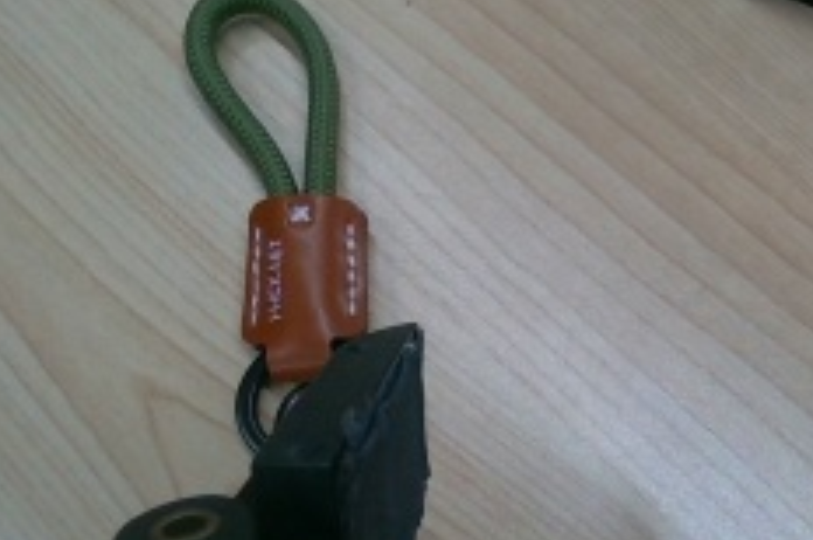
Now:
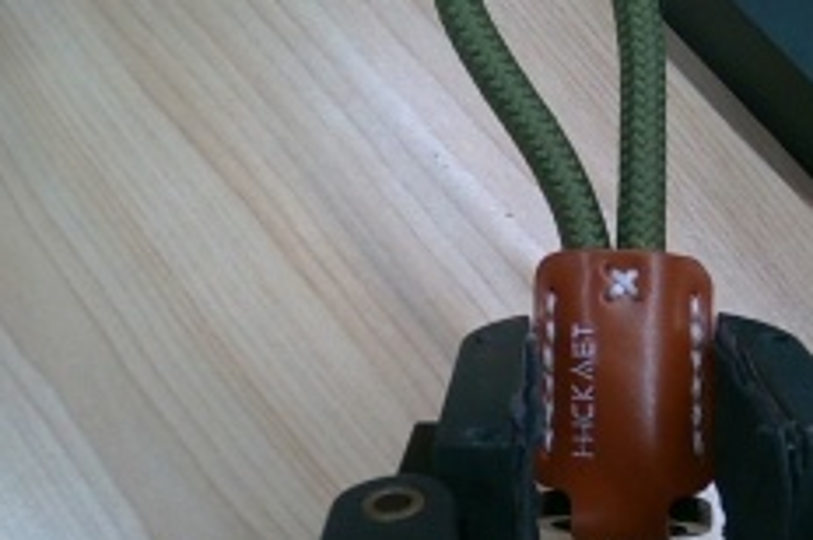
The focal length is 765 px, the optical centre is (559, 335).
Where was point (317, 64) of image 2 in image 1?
out of view
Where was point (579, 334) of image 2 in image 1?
moved
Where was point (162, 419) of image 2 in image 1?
[34, 224]
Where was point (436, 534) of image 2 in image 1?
on the gripper
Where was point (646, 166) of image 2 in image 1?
moved
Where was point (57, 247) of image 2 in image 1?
out of view
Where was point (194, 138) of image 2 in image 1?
out of view
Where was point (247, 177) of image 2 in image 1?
out of view
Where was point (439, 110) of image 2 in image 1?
out of view
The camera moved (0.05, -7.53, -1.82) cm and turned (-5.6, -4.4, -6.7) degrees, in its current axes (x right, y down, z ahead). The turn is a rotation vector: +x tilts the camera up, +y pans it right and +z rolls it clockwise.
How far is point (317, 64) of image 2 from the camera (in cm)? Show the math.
In image 1: out of view, so can't triangulate
Depth by eye ≈ 21.6 cm
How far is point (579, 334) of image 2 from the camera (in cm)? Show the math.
In image 1: it moved, so can't triangulate
Depth by eye ≈ 9.6 cm
